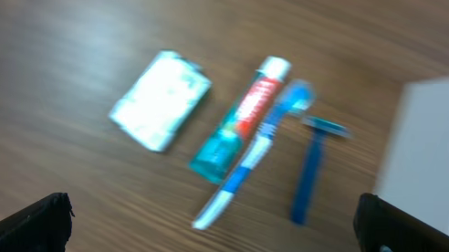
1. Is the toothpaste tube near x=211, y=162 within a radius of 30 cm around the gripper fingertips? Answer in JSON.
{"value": true}
